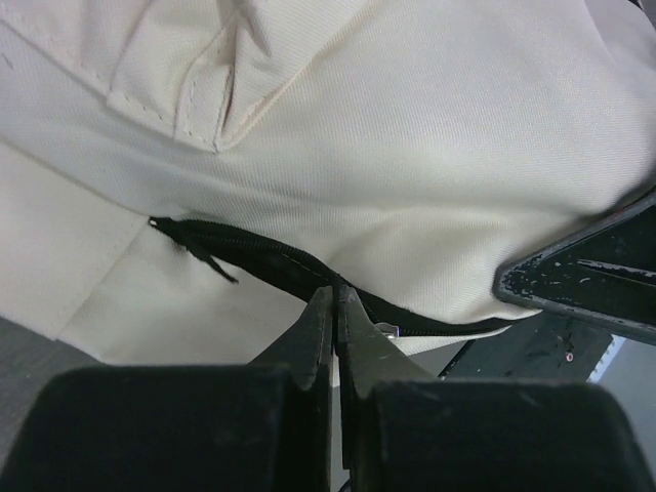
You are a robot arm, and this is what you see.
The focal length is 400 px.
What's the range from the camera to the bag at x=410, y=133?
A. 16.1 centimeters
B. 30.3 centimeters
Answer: A
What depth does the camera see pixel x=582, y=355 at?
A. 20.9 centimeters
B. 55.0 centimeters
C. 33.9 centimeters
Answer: C
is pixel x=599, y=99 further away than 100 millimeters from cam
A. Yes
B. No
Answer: A
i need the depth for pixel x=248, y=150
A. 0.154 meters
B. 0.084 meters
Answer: A
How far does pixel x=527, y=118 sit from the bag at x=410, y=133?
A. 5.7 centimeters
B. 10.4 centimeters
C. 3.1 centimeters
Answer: A
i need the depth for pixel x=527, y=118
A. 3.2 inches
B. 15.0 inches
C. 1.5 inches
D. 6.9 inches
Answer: D
